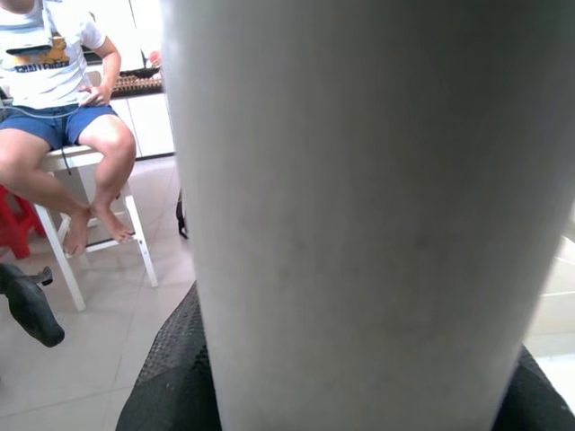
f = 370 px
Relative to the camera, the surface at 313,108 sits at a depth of 4.6 cm.
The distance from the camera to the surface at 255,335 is 6.0 cm.
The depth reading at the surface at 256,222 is 5.4 cm.
